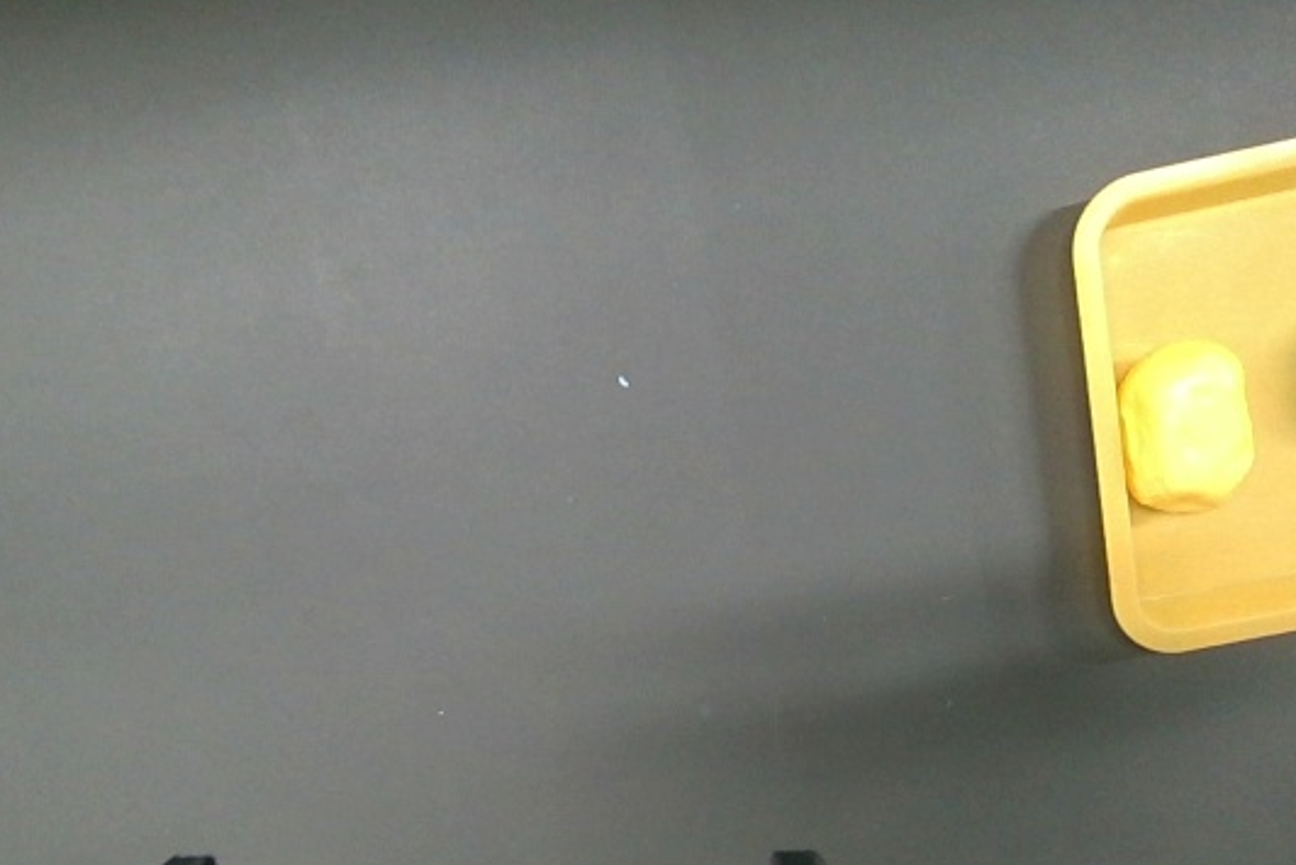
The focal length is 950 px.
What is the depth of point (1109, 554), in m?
0.522
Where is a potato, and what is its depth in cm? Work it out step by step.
Position in the image: (1190, 425)
Edge pixels: (1175, 341), (1196, 510)
Apparent span = √((1196 - 1175)² + (510 - 341)²) = 170 px
Physical span ≈ 9.0 cm
Depth = focal length · physical span / apparent span = 950 · 9.0 / 170 = 50.3 cm
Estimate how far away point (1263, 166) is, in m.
0.491
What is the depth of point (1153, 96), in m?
0.506
